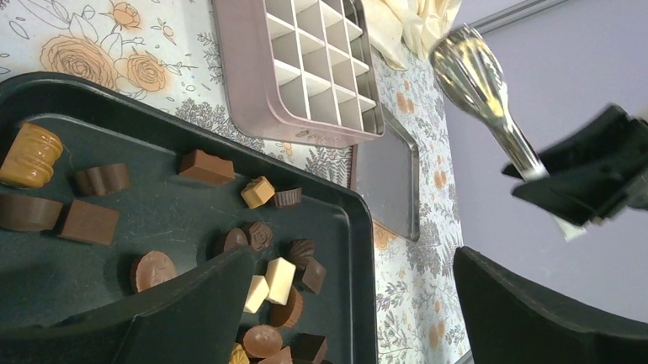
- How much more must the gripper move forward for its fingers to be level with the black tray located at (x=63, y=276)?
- 1.4 cm ahead.
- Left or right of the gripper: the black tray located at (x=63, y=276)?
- Pretty sure it's left.
